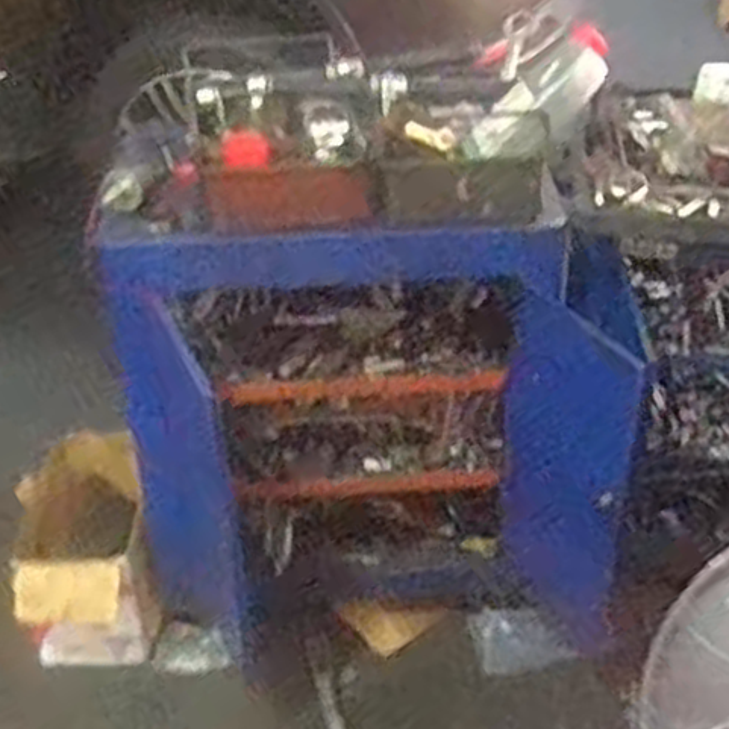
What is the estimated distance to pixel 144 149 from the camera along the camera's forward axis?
5.750 feet

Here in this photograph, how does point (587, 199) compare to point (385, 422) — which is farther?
point (385, 422)

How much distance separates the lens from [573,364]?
1.732m

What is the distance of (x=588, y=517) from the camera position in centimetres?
192.3

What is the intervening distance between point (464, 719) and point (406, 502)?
389mm

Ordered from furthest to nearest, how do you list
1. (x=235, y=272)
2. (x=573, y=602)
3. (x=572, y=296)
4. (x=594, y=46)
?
1. (x=573, y=602)
2. (x=235, y=272)
3. (x=572, y=296)
4. (x=594, y=46)

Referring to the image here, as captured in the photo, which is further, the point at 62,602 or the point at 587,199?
the point at 62,602

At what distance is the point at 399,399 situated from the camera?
1819 mm

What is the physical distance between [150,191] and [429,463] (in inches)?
25.89

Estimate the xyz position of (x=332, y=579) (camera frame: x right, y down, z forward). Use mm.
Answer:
(-56, 379, 1986)

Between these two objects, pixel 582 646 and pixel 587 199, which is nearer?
pixel 587 199

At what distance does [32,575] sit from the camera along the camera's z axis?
1.848 metres

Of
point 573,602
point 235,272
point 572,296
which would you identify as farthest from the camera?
point 573,602

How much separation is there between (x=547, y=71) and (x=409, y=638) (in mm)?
1023

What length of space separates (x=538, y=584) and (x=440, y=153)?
2.688 feet

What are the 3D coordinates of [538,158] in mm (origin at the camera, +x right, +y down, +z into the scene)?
(238, -282, 1525)

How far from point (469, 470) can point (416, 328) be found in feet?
0.903

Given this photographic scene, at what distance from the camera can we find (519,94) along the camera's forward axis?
1.520 meters

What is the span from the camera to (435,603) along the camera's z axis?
2.024 meters

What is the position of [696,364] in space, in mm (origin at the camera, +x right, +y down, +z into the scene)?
(571, 0, 1906)

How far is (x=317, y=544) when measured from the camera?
6.496 feet

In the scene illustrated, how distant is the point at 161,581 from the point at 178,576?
0.031 metres

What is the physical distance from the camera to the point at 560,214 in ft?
5.122
